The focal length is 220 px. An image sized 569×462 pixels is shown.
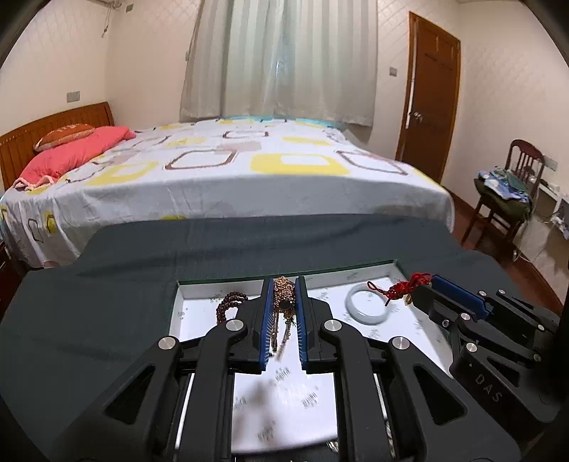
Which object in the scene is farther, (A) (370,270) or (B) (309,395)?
(A) (370,270)

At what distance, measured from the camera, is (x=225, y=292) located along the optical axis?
281mm

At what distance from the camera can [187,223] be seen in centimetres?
46.6

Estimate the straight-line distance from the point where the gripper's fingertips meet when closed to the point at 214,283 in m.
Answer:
0.173

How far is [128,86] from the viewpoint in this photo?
1305 millimetres

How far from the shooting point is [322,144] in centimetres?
87.5

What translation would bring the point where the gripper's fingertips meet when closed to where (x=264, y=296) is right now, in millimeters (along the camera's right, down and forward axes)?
(-10, -3, -29)

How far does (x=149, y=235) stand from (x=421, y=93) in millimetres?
2470

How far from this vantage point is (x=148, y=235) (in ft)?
1.361

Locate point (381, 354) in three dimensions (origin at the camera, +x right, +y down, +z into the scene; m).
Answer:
(0.035, 0.046, 0.065)

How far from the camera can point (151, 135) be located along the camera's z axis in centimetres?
120.7

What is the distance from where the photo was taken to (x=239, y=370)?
6.5cm

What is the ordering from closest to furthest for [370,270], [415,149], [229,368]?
[229,368] < [370,270] < [415,149]

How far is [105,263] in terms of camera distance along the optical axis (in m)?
0.323

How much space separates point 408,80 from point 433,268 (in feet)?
7.033

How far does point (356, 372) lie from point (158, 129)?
1884 mm

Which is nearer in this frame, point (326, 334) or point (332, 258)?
point (326, 334)

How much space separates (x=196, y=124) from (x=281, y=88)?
2.431 ft

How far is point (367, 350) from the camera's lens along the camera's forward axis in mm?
64

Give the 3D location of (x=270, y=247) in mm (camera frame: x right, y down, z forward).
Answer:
(-27, 33, 410)

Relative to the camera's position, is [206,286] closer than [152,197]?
Yes

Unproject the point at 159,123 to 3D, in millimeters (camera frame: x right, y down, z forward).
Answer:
(-1138, -963, 1579)

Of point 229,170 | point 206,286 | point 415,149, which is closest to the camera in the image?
point 206,286

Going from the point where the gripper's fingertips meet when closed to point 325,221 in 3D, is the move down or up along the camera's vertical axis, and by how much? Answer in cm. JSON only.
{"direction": "up", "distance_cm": 5.2}

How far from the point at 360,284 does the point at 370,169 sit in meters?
0.416

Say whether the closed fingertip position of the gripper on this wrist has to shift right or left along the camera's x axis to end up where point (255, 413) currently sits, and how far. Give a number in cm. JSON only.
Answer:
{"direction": "left", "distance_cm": 2.9}

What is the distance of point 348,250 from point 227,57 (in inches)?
69.25
